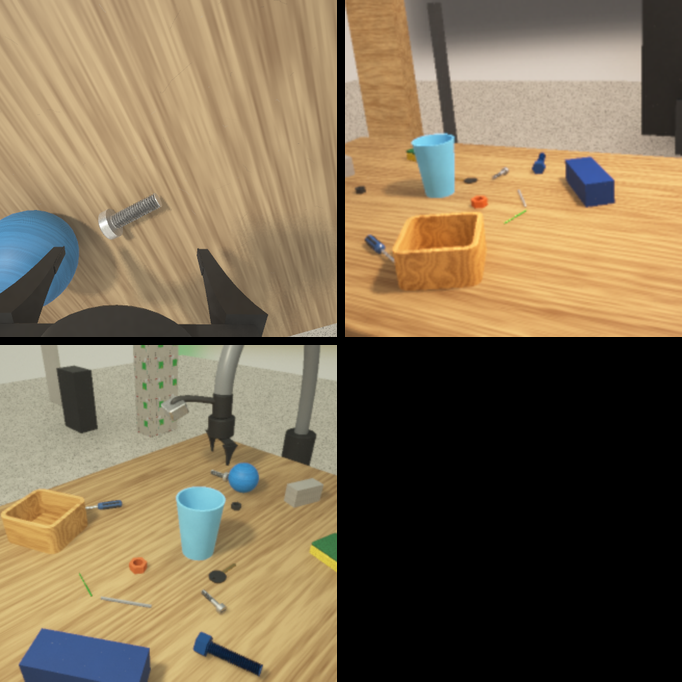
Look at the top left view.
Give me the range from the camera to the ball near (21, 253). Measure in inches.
About 5.4 in
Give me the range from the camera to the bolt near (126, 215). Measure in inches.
About 6.9 in
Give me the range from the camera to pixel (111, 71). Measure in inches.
About 5.9 in
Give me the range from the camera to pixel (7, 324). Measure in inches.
About 3.4 in
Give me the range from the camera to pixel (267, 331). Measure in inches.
About 10.6 in
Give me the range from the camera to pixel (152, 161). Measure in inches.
About 7.0 in
